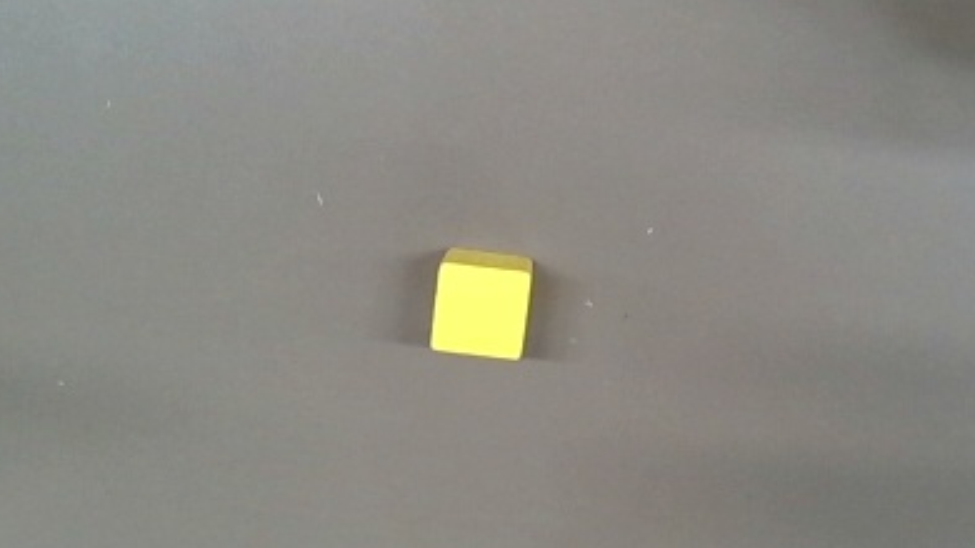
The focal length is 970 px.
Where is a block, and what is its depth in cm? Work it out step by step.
Position in the image: (483, 304)
Edge pixels: (434, 298), (531, 309)
Size in the image = √((531 − 434)² + (309 − 298)²) = 98 px
Physical size ≈ 5.2 cm
Distance = focal length × physical size / size in the image = 970 × 5.2 / 98 = 51.5 cm
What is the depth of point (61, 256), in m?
0.56
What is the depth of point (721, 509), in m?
0.59
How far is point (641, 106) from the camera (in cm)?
54.8
